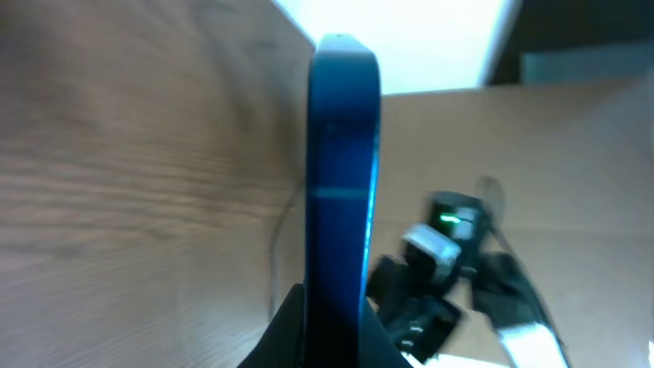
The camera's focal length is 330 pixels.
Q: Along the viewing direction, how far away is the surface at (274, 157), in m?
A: 0.551 meters
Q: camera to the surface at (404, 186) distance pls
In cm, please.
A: 107.1 centimeters
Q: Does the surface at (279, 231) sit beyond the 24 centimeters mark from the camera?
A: Yes
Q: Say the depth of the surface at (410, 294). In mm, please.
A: 315 millimeters
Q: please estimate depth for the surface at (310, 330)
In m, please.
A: 0.062 meters
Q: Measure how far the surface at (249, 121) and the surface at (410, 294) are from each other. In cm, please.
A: 31.8 centimeters
